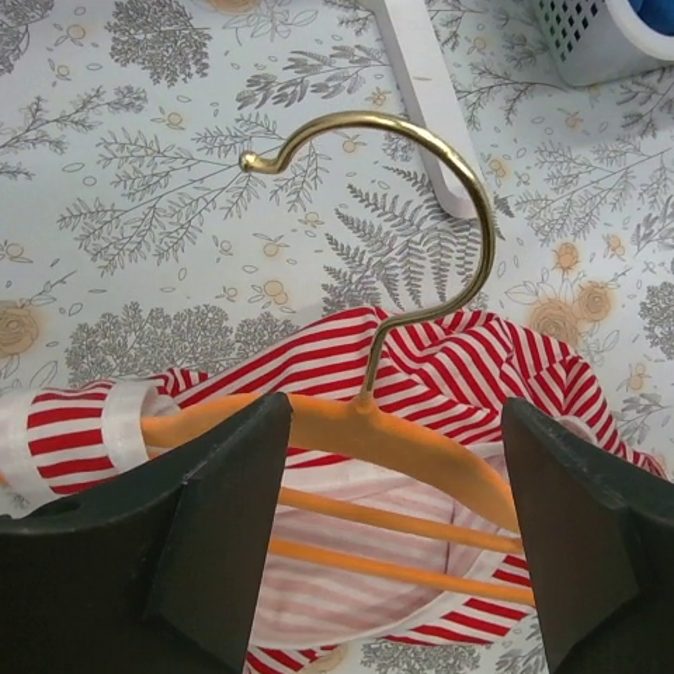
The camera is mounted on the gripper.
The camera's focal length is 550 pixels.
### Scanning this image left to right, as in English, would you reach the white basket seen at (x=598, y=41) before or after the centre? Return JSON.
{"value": "after"}

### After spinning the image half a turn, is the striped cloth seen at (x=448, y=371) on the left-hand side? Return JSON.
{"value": "yes"}

